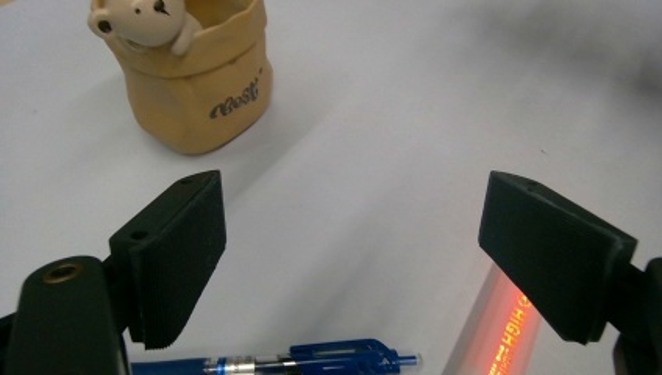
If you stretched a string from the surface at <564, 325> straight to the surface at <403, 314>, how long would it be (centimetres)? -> 10.2
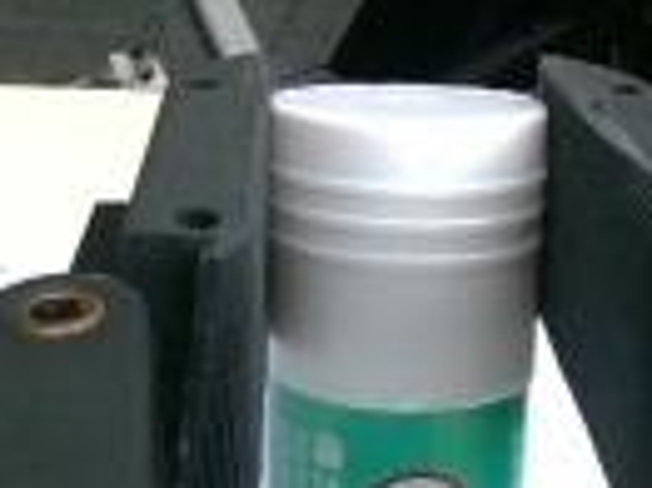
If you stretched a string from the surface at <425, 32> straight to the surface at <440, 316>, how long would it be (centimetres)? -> 136.9
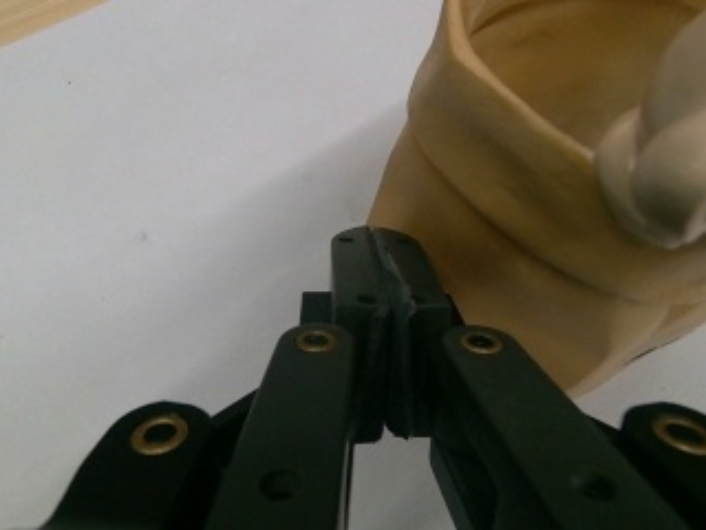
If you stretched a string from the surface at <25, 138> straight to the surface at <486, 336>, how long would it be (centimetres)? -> 16.3
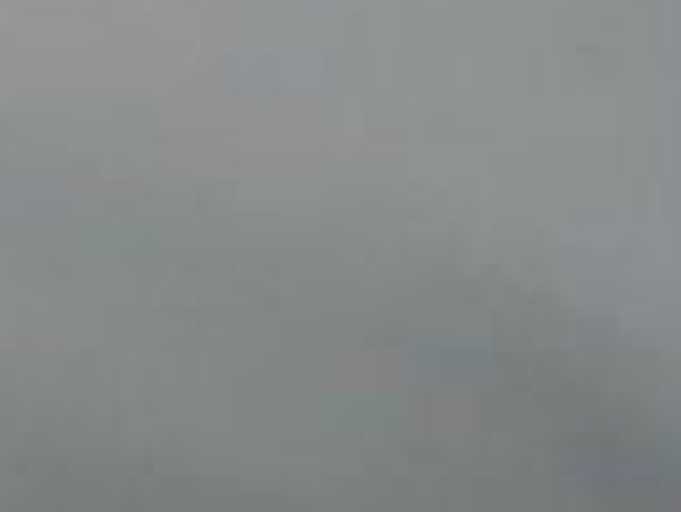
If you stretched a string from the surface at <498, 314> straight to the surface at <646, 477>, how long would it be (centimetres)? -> 2.6
